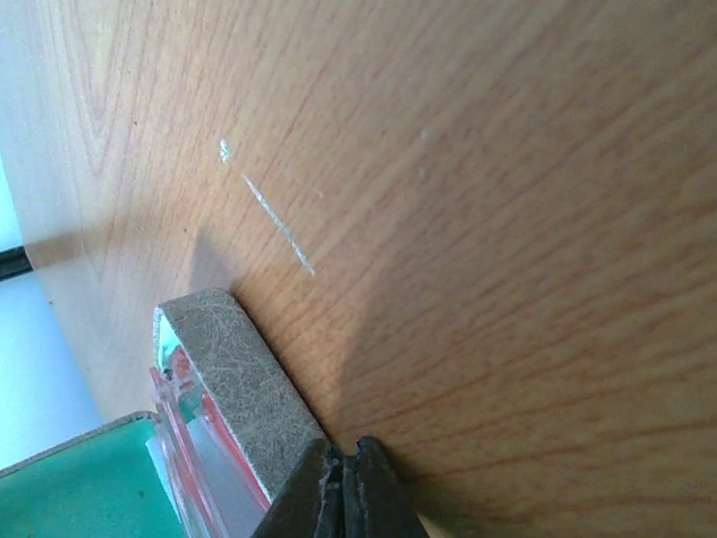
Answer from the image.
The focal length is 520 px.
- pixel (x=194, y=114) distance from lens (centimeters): 10.2
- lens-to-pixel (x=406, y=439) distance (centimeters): 8.3
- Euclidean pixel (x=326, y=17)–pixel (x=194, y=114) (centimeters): 4.8
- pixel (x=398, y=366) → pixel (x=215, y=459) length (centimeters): 6.5
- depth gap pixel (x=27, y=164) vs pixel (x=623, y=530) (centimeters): 28.3
